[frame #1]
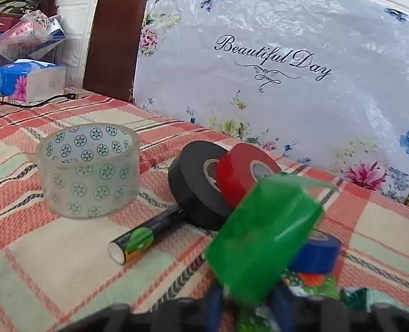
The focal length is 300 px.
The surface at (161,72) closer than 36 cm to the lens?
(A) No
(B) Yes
A
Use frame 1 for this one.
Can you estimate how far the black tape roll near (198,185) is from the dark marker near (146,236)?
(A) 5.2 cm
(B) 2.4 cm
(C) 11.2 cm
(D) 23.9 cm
A
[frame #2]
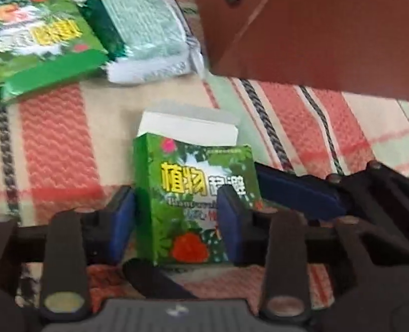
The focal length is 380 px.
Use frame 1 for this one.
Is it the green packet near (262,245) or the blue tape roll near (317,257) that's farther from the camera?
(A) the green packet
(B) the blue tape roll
B
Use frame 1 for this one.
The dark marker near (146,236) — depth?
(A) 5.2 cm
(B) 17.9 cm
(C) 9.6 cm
B
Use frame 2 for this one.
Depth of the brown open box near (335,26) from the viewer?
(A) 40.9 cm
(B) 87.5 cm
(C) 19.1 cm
C
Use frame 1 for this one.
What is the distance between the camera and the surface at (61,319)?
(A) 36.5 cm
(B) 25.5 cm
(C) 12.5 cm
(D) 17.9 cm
C
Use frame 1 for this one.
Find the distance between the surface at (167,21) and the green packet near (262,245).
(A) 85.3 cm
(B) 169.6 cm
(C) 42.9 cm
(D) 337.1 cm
C
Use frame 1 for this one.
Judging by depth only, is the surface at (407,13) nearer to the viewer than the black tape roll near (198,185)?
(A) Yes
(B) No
B
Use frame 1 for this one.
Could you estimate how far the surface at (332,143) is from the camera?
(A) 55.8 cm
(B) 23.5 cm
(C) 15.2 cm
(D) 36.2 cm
D
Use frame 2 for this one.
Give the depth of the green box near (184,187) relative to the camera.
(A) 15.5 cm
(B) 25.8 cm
A
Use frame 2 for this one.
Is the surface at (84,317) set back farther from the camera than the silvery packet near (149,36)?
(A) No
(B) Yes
A
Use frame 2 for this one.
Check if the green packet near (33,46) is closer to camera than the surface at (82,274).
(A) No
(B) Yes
A
